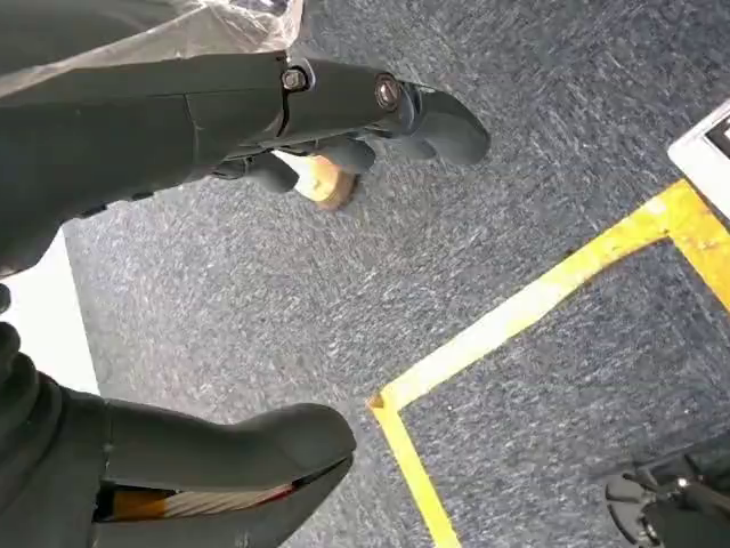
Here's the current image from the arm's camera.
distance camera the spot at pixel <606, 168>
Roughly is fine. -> Its depth is about 55 centimetres.
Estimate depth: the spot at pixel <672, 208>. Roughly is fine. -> Roughly 51 centimetres.
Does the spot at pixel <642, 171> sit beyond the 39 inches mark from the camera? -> nope
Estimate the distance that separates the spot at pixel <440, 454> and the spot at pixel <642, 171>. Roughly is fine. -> The distance is about 44 centimetres.
